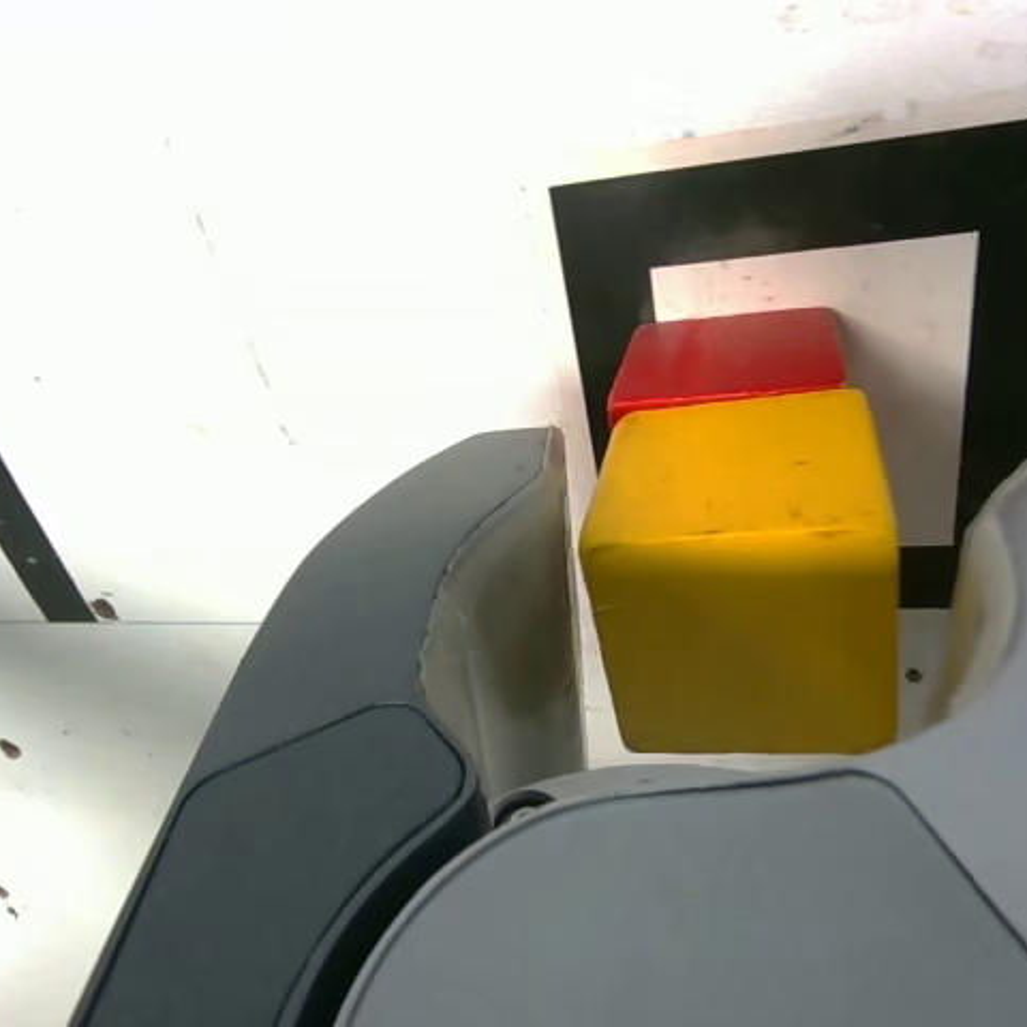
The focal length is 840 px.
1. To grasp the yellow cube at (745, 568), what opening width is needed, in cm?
about 4 centimetres
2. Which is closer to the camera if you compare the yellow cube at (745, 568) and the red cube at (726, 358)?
the yellow cube
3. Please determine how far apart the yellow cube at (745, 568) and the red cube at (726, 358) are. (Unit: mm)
about 55 millimetres
